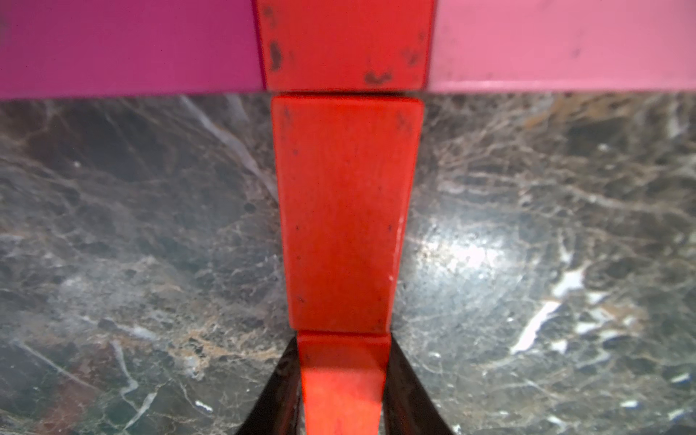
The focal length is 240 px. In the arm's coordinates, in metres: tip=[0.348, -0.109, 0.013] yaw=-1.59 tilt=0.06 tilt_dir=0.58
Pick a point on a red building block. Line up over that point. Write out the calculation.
Red building block: at (343, 381)
Spot straight below the gripper: (342, 348)
Error right in the image: about 0.001 m
Error up in the image: about 0.003 m
Image right, in the arm's axes = (cos(yaw), sin(yaw)) = (cos(-1.59), sin(-1.59)) = (-0.019, -1.000)
Image up, in the arm's axes = (-sin(yaw), cos(yaw)) = (1.000, -0.019)
Move = error right * image right + error up * image up = 0.001 * (-0.019, -1.000) + 0.003 * (1.000, -0.019) = (0.003, -0.001) m
Goal = tip + move = (0.348, -0.109) + (0.003, -0.001) = (0.351, -0.110) m
Distance to move = sqrt(0.003^2 + (-0.001)^2) = 0.003 m
Lined up already (within 0.02 m)? 0.003 < 0.02, so yes
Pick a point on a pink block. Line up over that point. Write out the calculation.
Pink block: at (564, 41)
Spot straight below the gripper: (342, 348)
Error right in the image: about 0.038 m
Error up in the image: about 0.093 m
Image right, in the arm's axes = (cos(yaw), sin(yaw)) = (cos(-1.59), sin(-1.59)) = (-0.019, -1.000)
Image up, in the arm's axes = (-sin(yaw), cos(yaw)) = (1.000, -0.019)
Move = error right * image right + error up * image up = 0.038 * (-0.019, -1.000) + 0.093 * (1.000, -0.019) = (0.092, -0.040) m
Goal = tip + move = (0.348, -0.109) + (0.092, -0.040) = (0.440, -0.149) m
Distance to move = sqrt(0.092^2 + (-0.040)^2) = 0.100 m
Lined up already (within 0.02 m)? 0.100 >= 0.02, so no
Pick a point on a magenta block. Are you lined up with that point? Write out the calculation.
Magenta block: at (128, 45)
Spot straight below the gripper: (342, 348)
Error right in the image: about -0.039 m
Error up in the image: about 0.092 m
Image right, in the arm's axes = (cos(yaw), sin(yaw)) = (cos(-1.59), sin(-1.59)) = (-0.019, -1.000)
Image up, in the arm's axes = (-sin(yaw), cos(yaw)) = (1.000, -0.019)
Move = error right * image right + error up * image up = -0.039 * (-0.019, -1.000) + 0.092 * (1.000, -0.019) = (0.093, 0.037) m
Goal = tip + move = (0.348, -0.109) + (0.093, 0.037) = (0.441, -0.072) m
Distance to move = sqrt(0.093^2 + 0.037^2) = 0.100 m
Lined up (within 0.02 m)? 0.100 >= 0.02, so no
